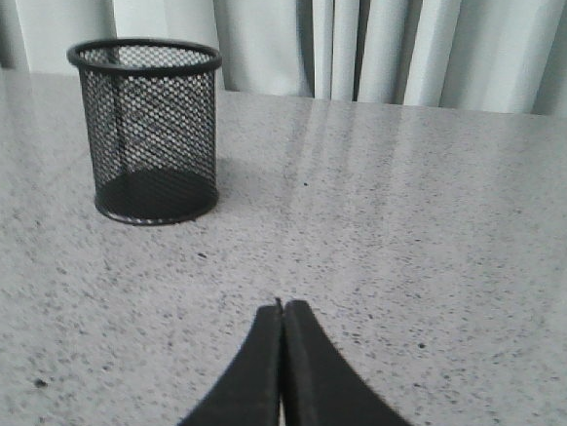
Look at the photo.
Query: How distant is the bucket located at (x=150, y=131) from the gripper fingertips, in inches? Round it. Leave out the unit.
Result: 7
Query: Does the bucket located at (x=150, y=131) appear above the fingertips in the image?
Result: yes
